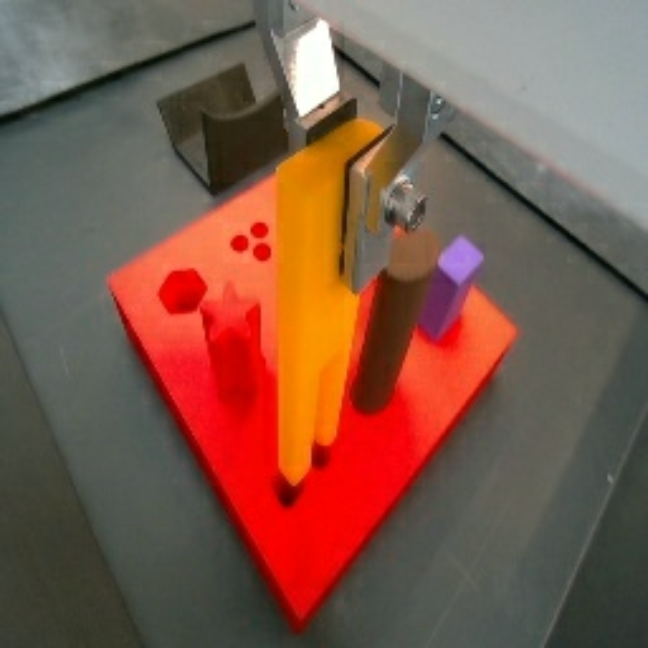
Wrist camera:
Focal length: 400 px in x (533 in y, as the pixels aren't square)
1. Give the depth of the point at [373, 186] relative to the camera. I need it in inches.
About 4.6 inches.
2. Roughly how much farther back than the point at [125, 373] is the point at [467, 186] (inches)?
About 6.1 inches.
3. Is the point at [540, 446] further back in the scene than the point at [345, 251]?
Yes.
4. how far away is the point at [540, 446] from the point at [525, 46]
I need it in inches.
About 12.5 inches.
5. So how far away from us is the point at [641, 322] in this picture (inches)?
About 15.6 inches.
